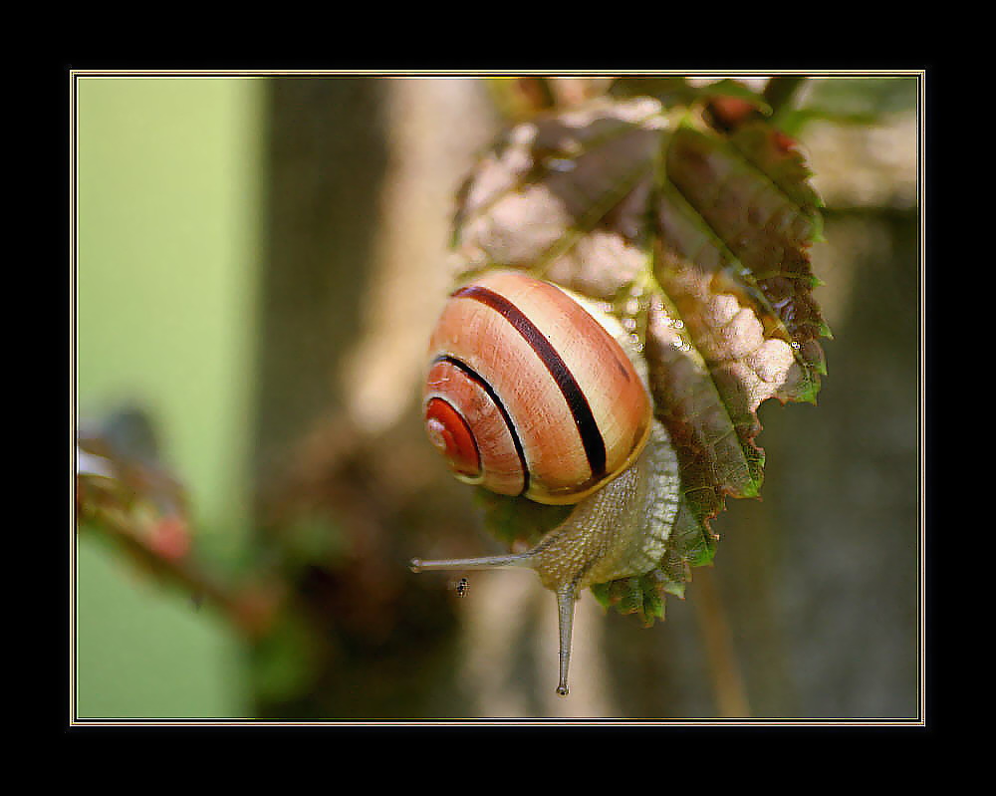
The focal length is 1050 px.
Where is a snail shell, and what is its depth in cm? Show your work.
Pixel: (552, 432)
Opposite edges: (480, 277), (618, 576)
Span in pixels = √((618 - 480)² + (576 - 277)²) = 329 px
Actual span ≈ 2.7 cm
Depth = focal length × actual span / span in pixels = 1050 × 2.7 / 329 = 8.6 cm
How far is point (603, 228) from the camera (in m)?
0.091
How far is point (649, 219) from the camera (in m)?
0.092
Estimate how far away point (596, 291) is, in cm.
8.8
